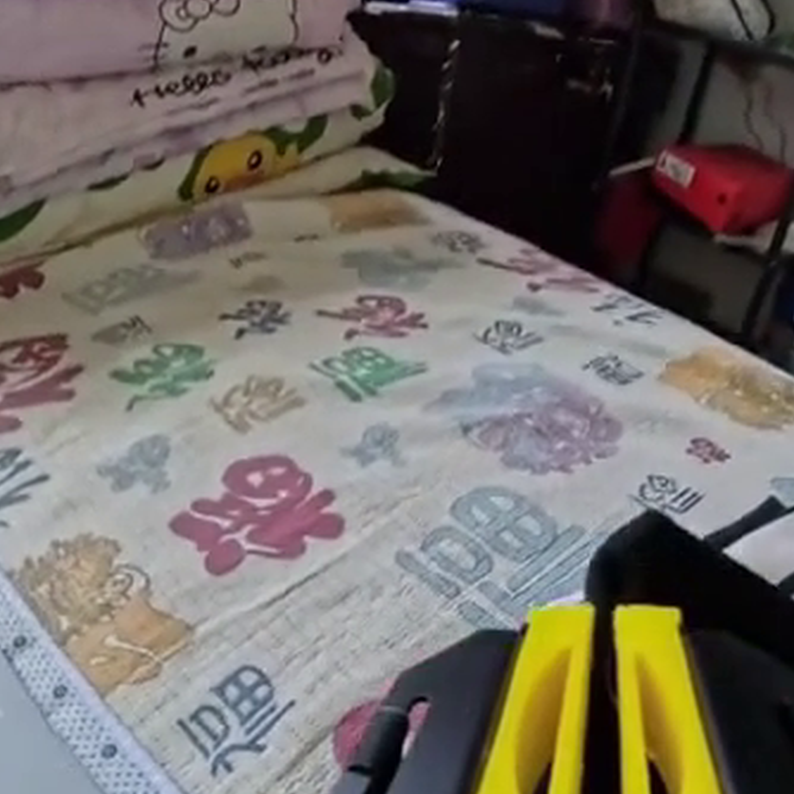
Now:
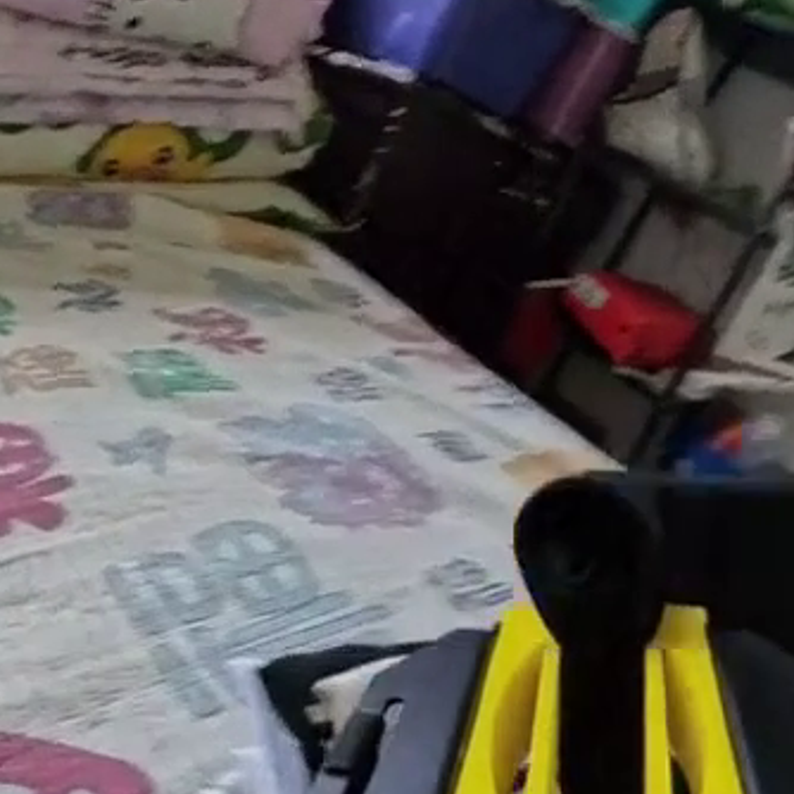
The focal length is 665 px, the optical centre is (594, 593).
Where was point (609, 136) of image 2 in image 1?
[660, 11]
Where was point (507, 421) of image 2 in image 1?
[647, 333]
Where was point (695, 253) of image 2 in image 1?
[766, 104]
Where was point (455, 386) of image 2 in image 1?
[592, 309]
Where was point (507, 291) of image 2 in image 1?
[593, 186]
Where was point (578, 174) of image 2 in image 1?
[637, 53]
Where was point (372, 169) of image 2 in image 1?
[442, 108]
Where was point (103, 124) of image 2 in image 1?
[192, 151]
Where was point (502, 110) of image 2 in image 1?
[548, 12]
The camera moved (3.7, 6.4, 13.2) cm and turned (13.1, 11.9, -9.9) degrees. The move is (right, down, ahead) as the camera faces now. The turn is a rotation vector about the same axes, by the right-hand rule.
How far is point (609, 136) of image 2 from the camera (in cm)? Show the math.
Same point in image 1: (660, 11)
Lens distortion: too large to triangulate
Estimated depth: about 144.1 cm
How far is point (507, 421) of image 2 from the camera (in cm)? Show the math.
Same point in image 1: (647, 333)
Lens distortion: too large to triangulate
Estimated depth: about 83.7 cm
